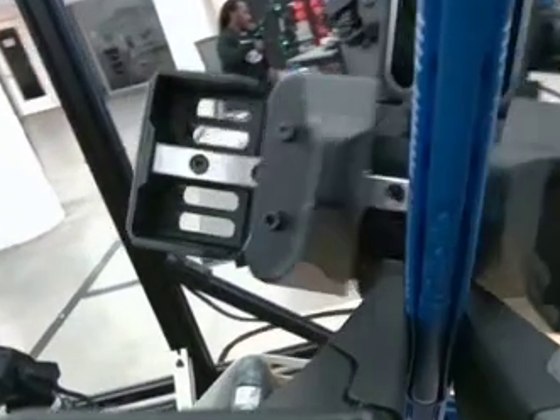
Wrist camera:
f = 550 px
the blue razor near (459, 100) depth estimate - 6 cm
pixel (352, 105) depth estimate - 16 cm
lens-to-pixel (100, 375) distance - 274 cm
